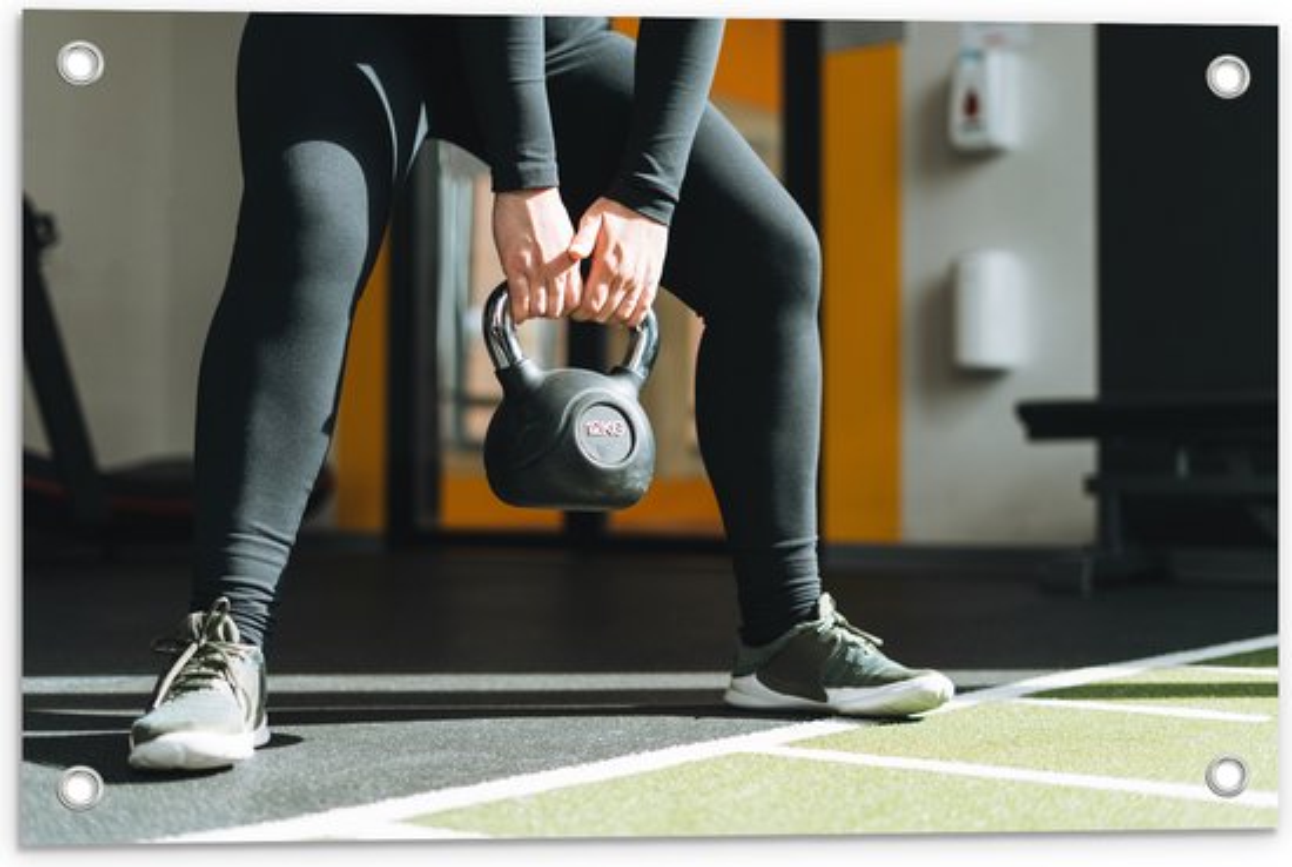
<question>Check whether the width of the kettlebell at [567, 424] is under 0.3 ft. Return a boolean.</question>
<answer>false</answer>
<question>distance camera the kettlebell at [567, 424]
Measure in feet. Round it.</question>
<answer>9</answer>
